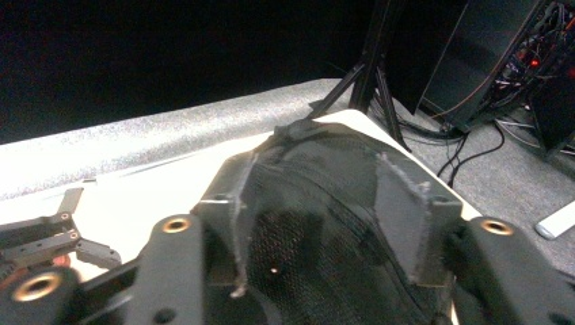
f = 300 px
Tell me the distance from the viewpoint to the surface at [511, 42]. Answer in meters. Approx. 1.126 meters
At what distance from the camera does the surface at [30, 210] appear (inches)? Approx. 15.5 inches
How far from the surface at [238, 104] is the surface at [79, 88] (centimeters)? Approx. 66.0 centimeters
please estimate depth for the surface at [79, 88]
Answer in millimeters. Approx. 1037 millimeters
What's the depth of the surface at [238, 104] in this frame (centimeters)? Approx. 147.8 centimeters
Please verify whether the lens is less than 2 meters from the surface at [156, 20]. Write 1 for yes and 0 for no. 1
